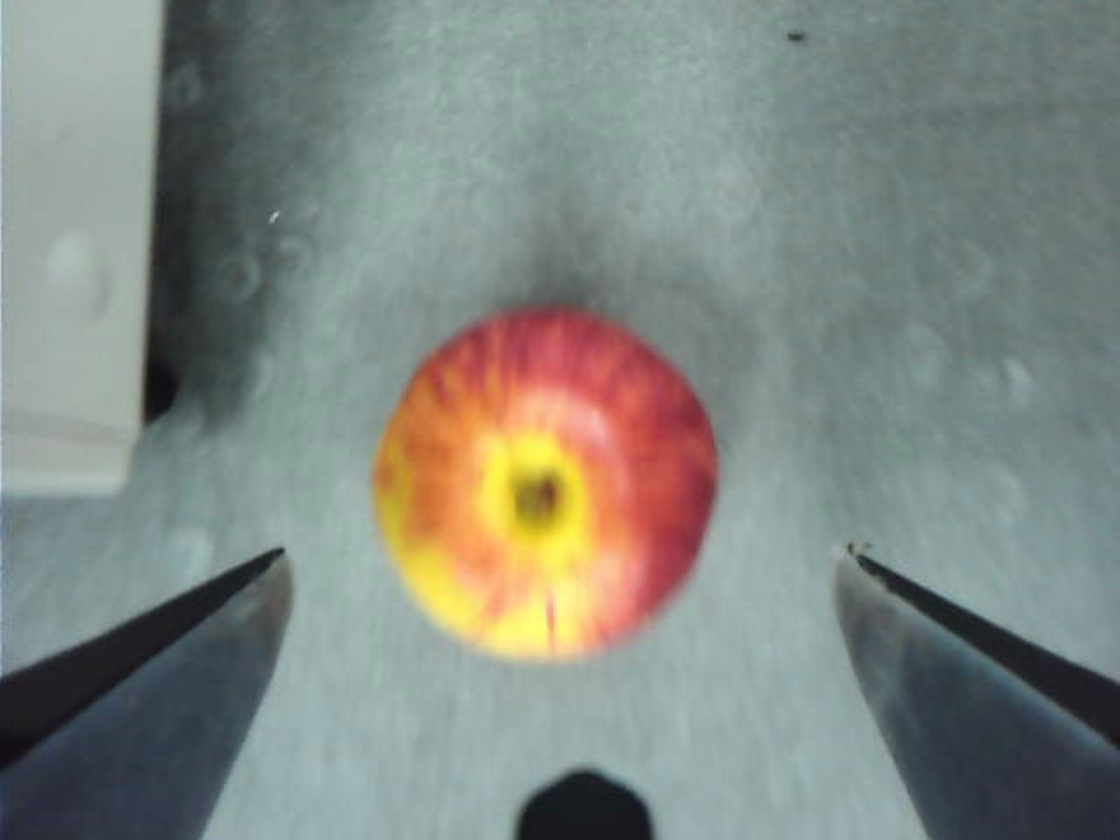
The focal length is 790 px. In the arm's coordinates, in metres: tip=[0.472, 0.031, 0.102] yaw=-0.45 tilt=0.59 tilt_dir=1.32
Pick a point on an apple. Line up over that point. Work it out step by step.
Apple: at (546, 482)
Where the gripper would land: (588, 571)
Offset right in the image ≈ -0.008 m
Offset up in the image ≈ 0.018 m
Image right, in the arm's axes = (cos(yaw), sin(yaw)) = (cos(-0.45), sin(-0.45)) = (0.900, -0.435)
Image up, in the arm's axes = (-sin(yaw), cos(yaw)) = (0.435, 0.900)
Move = offset right × image right + offset up × image up = -0.008 × (0.900, -0.435) + 0.018 × (0.435, 0.900) = (0.001, 0.020) m
New position = tip + move = (0.472, 0.031) + (0.001, 0.020) = (0.473, 0.051) m
Distance to move = √(0.001² + 0.020²) = 0.02002 m
Lined up already (within 0.02 m)? 0.02002 ≥ 0.02, so no
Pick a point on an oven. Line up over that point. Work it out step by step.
Oven: at (70, 245)
Where the gripper would land: (588, 571)
Offset right in the image ≈ -0.115 m
Offset up in the image ≈ 0.070 m
Image right, in the arm's axes = (cos(yaw), sin(yaw)) = (cos(-0.45), sin(-0.45)) = (0.900, -0.435)
Image up, in the arm's axes = (-sin(yaw), cos(yaw)) = (0.435, 0.900)
Move = offset right × image right + offset up × image up = -0.115 × (0.900, -0.435) + 0.070 × (0.435, 0.900) = (-0.073, 0.113) m
New position = tip + move = (0.472, 0.031) + (-0.073, 0.113) = (0.399, 0.144) m
Distance to move = √((-0.073)² + 0.113²) = 0.135 m
Lined up already (within 0.02 m)? 0.135 ≥ 0.02, so no
